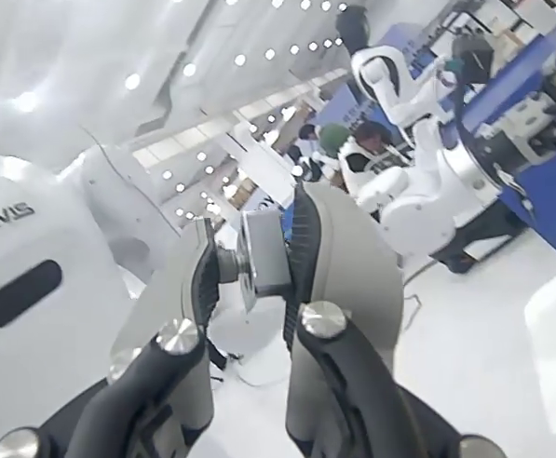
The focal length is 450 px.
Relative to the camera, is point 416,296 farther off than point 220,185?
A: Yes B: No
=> B
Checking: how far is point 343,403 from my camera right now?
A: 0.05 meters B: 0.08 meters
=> B
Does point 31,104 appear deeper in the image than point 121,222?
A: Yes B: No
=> A
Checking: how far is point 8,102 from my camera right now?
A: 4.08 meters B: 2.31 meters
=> A
